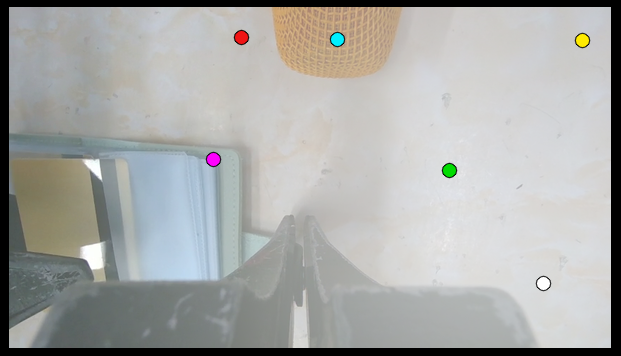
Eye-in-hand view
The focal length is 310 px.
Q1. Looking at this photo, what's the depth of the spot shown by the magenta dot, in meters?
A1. 0.152 m.

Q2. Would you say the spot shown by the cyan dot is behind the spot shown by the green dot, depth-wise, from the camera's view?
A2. No.

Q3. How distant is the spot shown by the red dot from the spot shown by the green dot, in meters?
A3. 0.111 m.

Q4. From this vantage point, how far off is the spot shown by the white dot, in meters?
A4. 0.132 m.

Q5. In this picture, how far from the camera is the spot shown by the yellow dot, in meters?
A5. 0.112 m.

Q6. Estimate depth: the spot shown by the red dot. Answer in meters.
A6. 0.142 m.

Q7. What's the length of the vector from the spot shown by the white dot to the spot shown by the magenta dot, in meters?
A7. 0.161 m.

